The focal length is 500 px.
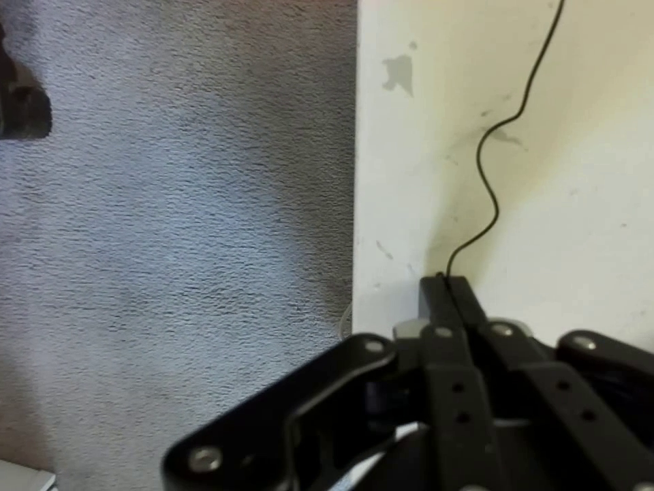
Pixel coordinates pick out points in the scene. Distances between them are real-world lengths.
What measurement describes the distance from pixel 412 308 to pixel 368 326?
17 millimetres

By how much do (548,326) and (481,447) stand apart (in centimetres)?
10.7

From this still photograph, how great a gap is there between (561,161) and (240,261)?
76.7cm

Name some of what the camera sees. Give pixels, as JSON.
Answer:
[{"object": "cable", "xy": [495, 204]}]

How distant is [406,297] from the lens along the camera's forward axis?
0.171 metres

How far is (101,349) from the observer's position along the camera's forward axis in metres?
0.965

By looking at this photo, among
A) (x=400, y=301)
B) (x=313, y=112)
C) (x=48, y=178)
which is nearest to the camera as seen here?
(x=400, y=301)

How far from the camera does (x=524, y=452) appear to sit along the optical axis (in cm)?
8.6

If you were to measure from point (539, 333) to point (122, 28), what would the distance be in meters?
0.841

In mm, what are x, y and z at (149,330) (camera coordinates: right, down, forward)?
(-325, 157, 942)

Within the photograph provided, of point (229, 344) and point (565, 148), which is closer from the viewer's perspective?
point (565, 148)

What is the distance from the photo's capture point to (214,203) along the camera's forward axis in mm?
866

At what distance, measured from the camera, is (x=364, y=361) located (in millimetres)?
113

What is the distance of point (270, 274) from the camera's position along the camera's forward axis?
0.884m

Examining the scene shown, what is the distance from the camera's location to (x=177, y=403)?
973mm

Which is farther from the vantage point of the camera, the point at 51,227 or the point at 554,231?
the point at 51,227

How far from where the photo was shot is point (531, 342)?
4.73 inches

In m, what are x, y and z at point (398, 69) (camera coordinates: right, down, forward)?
(0.021, -0.053, 0.149)
